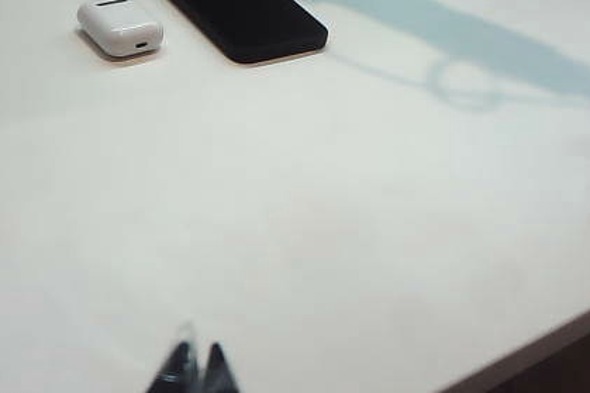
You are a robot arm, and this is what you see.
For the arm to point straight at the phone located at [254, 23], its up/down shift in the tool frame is 3.2 inches down.
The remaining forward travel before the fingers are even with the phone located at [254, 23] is 14.1 inches.
